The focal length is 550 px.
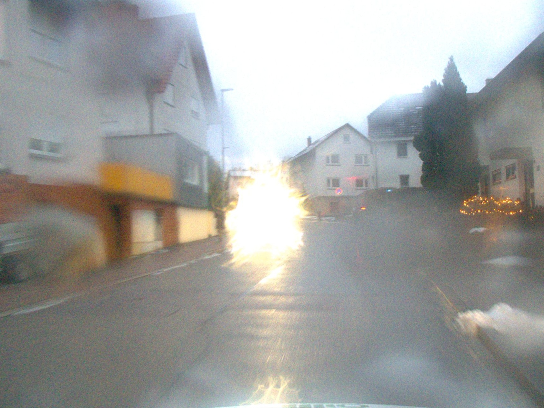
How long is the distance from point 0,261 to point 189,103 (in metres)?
26.1

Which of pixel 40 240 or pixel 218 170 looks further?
pixel 218 170

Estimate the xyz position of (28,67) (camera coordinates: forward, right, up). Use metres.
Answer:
(14.81, -6.45, 3.43)

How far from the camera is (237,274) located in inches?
495

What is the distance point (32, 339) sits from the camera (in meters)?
6.66

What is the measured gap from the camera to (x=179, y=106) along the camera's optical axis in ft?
111

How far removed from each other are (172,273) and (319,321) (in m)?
6.69

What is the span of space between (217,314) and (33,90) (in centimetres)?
1190

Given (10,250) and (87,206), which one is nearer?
(10,250)

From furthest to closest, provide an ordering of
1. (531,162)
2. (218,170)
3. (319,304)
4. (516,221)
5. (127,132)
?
(218,170)
(127,132)
(531,162)
(516,221)
(319,304)

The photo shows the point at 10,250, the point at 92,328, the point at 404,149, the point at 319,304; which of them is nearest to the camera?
the point at 92,328

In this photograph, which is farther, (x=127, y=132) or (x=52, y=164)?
(x=127, y=132)

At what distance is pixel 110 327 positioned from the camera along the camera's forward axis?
720cm

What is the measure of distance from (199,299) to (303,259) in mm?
6644

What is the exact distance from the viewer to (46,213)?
15.8m

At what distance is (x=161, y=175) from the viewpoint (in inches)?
852

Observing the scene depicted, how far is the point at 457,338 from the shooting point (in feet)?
20.5

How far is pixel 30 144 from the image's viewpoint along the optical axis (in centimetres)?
1479

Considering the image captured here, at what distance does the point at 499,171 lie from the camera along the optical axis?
26.1 m

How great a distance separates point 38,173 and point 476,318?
14.2m

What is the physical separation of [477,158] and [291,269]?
52.1 ft

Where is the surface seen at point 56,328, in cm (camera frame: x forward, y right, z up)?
(727, -279, -154)

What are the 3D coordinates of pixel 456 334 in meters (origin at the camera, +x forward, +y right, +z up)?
(6.26, 2.13, -1.43)
